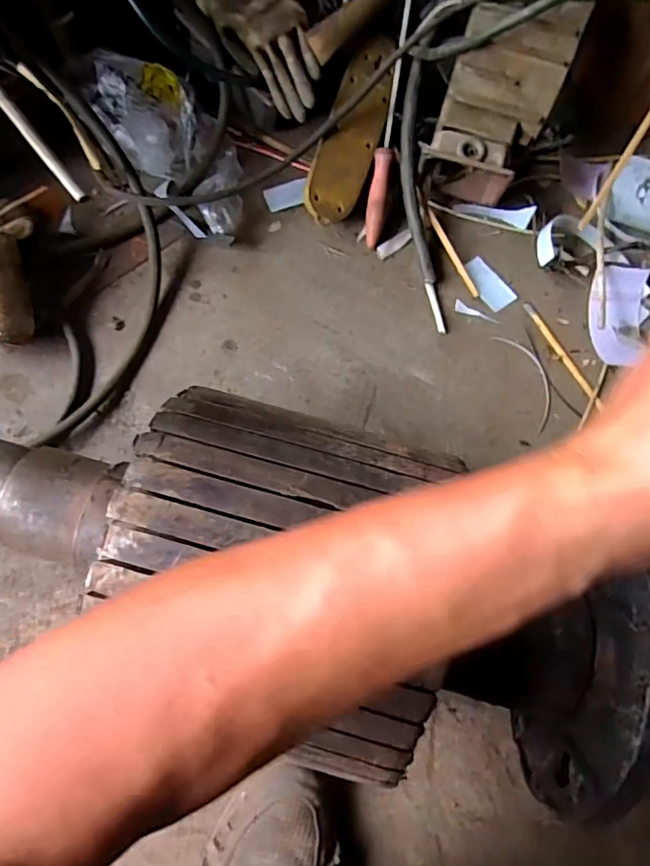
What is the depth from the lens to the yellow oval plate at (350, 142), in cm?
59.5
